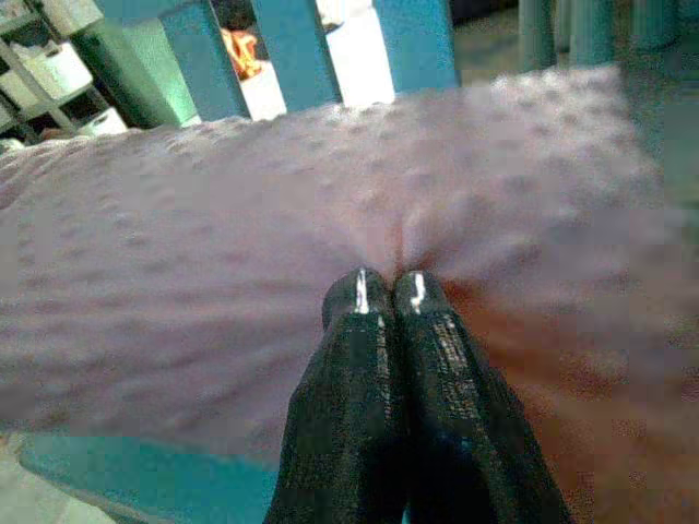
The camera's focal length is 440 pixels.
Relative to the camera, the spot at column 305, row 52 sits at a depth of 13.3in.
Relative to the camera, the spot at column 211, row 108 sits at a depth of 15.3in.
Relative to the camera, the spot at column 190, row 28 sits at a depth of 14.2in.
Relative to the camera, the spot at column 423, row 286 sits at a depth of 3.7in.
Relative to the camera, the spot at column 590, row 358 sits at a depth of 4.0in.
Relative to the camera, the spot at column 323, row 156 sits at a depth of 7.3in.
